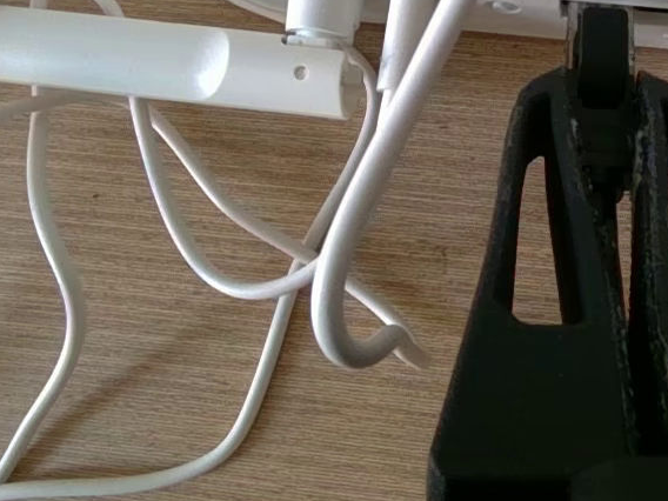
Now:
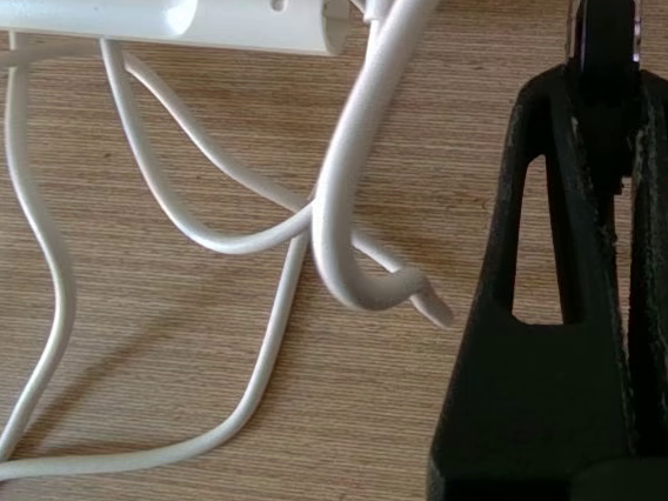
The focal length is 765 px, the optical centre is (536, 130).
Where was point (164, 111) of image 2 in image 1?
[174, 158]
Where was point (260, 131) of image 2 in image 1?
[269, 180]
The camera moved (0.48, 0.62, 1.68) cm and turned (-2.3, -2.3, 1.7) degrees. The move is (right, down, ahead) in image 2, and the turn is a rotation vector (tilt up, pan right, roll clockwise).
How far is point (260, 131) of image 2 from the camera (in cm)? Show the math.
In image 1: (269, 180)
Lens distortion: small
Without the rotation = (269, 180) rotated by (2.3, 2.3, -1.7) degrees = (305, 156)
Shift in x = 305 - 260 = 45 px
Pixels from centre = 305 - 536 = -231 px
Depth = (focal length * move right - pixels from centre * move ahead) / shift = (765 * 0.48 - (-231) * 1.68) / 45 = (367.2 - (-388.08)) / 45 = 755.28 / 45 = 16.8 cm
